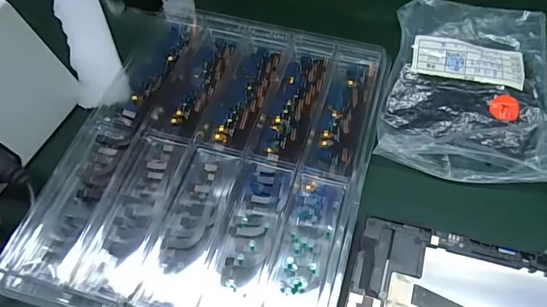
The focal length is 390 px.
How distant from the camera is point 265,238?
0.921 ft

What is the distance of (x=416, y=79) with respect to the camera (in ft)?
1.100

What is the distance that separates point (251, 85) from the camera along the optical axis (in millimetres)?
355

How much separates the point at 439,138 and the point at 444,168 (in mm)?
27

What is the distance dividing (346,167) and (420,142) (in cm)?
6.7

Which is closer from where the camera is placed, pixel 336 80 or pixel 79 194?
pixel 79 194

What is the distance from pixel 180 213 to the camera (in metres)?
0.300

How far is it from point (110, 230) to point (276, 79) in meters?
0.179

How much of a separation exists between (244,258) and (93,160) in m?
0.145

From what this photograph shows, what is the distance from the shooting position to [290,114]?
334mm

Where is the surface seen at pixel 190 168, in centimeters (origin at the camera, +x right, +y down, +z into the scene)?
(-6.3, 1.2, 31.4)

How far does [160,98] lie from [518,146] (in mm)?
296

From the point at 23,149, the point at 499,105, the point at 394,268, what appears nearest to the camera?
the point at 394,268

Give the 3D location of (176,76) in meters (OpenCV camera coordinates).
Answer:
(-0.084, -0.068, 0.367)

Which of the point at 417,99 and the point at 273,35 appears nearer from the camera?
the point at 417,99

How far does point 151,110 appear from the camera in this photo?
1.134 ft

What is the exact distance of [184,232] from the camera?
0.295 m

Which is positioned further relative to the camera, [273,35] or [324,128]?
[273,35]

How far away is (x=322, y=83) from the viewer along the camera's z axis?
349 millimetres

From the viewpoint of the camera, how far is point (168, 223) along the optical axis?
0.973 ft

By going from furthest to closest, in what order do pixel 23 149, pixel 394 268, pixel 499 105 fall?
pixel 23 149, pixel 499 105, pixel 394 268

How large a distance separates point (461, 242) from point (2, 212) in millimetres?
363

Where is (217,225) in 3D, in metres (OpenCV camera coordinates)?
(-0.039, 0.052, 0.290)
